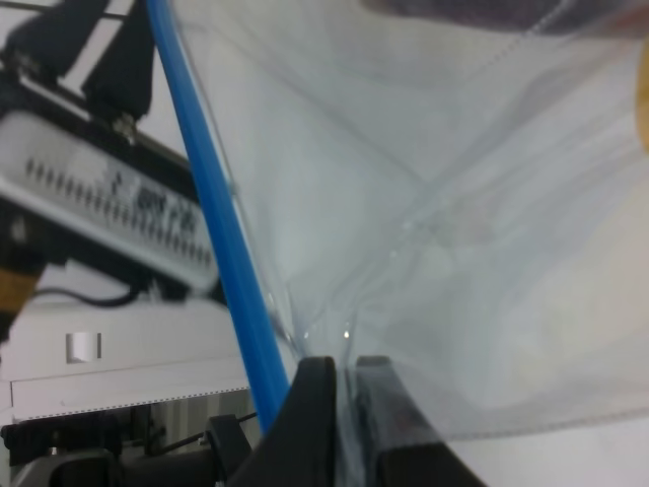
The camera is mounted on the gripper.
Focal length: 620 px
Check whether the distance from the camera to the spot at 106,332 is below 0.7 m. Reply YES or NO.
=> NO.
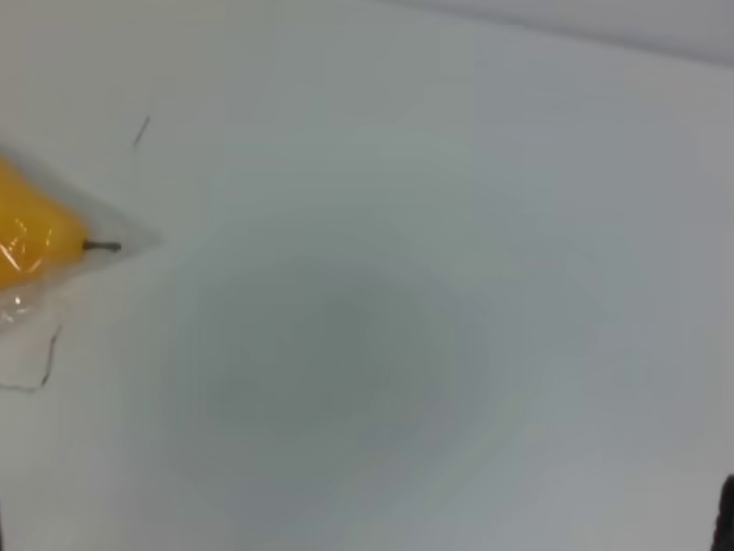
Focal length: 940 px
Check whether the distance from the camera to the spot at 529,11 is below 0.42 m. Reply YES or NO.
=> NO.
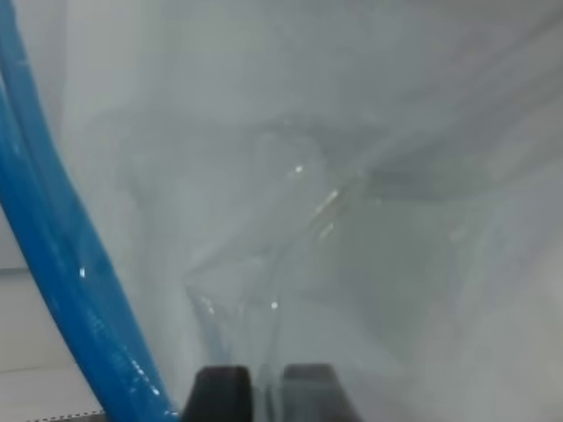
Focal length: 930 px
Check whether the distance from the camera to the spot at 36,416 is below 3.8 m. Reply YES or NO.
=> YES.
